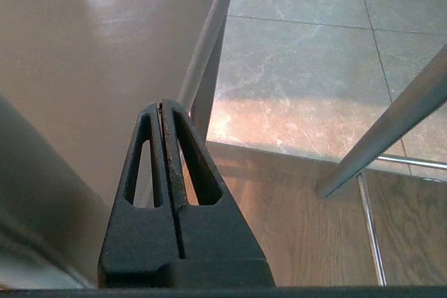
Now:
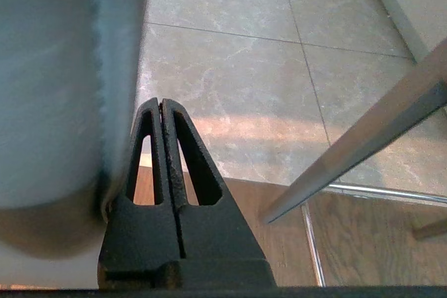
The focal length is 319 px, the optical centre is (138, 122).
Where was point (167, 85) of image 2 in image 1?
[228, 70]
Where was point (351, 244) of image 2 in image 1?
[417, 225]
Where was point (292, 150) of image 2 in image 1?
[355, 132]
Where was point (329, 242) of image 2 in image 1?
[391, 221]
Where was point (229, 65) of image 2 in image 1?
[291, 52]
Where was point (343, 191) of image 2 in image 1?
[410, 173]
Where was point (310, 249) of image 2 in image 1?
[367, 226]
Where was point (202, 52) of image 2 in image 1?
[264, 39]
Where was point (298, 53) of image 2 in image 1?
[368, 39]
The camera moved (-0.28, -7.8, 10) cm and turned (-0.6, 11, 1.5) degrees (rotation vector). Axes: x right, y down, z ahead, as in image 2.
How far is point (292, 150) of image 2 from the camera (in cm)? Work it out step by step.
Same point in image 1: (355, 132)
Lens distortion: small
Without the rotation = (355, 132) rotated by (0.6, -11, -1.5) degrees = (275, 123)
Shift in y = 123 - 150 = -27 px
Pixels from centre = 123 - 122 = 1 px
Depth = (focal length × move down - pixels from centre × move ahead) / shift = (319 × (-7.8) - 1 × 10) / (-27) = (-2488.2 - 10) / (-27) = -2498.2 / (-27) = 92.5 cm
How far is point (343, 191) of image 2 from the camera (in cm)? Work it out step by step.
Same point in image 1: (410, 173)
Lens distortion: small
Without the rotation = (410, 173) rotated by (0.6, -11, -1.5) degrees = (319, 158)
Shift in y = 158 - 191 = -33 px
Pixels from centre = 158 - 122 = 36 px
Depth = (focal length × move down - pixels from centre × move ahead) / shift = (319 × (-7.8) - 36 × 10) / (-33) = (-2488.2 - 360) / (-33) = -2848.2 / (-33) = 86.3 cm
